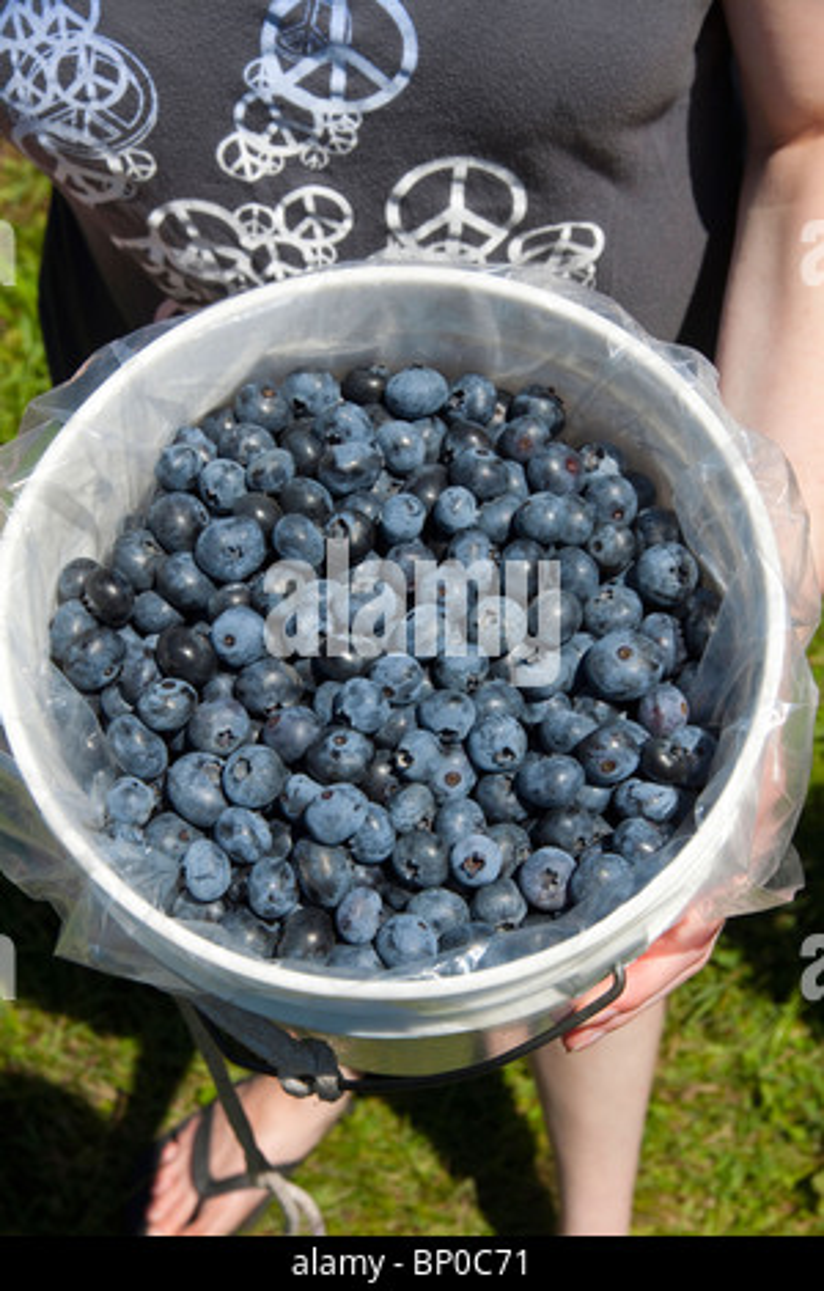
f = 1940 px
### The bucket handle at x=322, y=1058 — depth in m?
approximately 0.491 m

### Guess how far the blueberry pile is from the lens. Use m.
approximately 0.489 m

### What's the camera's distance to the blueberry at x=624, y=666 in m?
approximately 0.485 m

### the depth at pixel x=649, y=218 in m?
approximately 0.561 m

### camera to pixel x=276, y=918 distance pls
Use m.
approximately 0.482 m

### Please tell me the depth of pixel x=248, y=770 as seen from the camera. Use m.
approximately 0.483 m

### What is the direct line distance between the bucket handle at x=322, y=1058 and the blueberry at x=624, y=666 in m?
approximately 0.125 m

